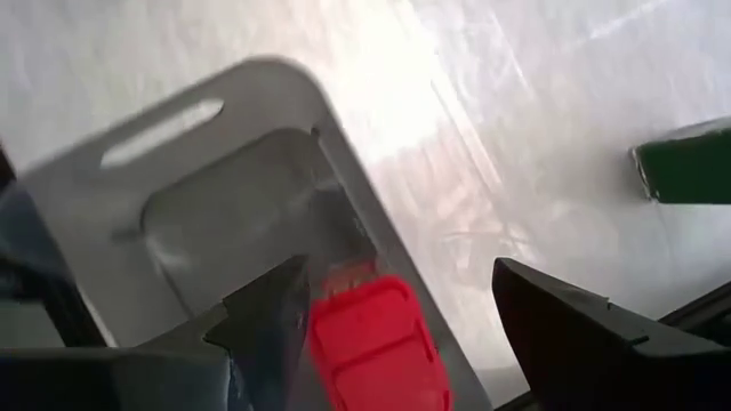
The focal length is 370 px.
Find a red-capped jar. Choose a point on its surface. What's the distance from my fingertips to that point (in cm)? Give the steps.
Where the fingertips would meet: pixel (407, 270), depth ~ 10.9 cm
Red-capped jar: pixel (371, 343), depth ~ 15.1 cm
Forward = object depth - fingertip depth = 15.1 - 10.9 = 4.2 cm
Right of the fingertips ~ -1.0 cm
Down from the fingertips ~ 3.7 cm
Distance = sqrt(forward**2 + right**2 + down**2) = sqrt(4.2**2 + (-1.0)**2 + 3.7**2) = 5.7 cm
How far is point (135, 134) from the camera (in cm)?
22.2
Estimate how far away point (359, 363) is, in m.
0.15
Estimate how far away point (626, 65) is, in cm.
24.8
